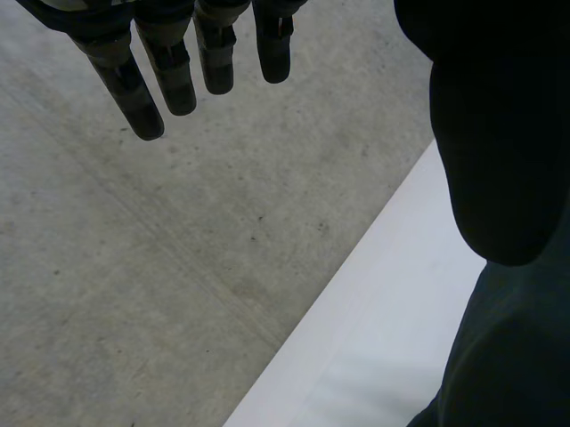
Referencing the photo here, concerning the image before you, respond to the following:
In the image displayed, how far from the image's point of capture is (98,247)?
1.642ft

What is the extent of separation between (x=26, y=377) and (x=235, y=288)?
28.8cm

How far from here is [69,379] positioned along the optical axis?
44.8cm

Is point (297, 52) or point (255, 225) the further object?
point (297, 52)

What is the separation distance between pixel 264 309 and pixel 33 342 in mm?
315

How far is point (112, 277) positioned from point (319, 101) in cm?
51.1

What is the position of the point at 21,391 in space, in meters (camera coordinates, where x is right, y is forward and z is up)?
(-0.325, 0.427, -0.216)

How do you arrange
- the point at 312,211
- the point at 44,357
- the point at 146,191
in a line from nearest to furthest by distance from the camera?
the point at 44,357 → the point at 146,191 → the point at 312,211

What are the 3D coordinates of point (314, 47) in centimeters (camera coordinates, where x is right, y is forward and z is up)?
(6.3, 76.4, 37.2)

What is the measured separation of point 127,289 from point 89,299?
0.163 feet

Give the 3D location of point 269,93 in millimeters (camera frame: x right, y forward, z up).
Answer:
(-32, 685, 241)

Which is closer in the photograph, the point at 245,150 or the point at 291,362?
the point at 291,362

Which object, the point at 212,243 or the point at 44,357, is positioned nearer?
the point at 44,357

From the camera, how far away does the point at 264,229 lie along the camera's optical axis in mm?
608

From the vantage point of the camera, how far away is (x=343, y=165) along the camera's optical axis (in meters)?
0.71

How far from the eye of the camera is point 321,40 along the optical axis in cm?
77.8

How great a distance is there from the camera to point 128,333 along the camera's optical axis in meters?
0.49

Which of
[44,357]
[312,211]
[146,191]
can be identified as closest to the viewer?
[44,357]

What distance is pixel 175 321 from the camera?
20.30 inches

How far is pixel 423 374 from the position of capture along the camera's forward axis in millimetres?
276

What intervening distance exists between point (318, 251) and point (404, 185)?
24.5 centimetres

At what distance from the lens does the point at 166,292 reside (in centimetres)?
52.2

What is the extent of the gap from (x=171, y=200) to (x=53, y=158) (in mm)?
175
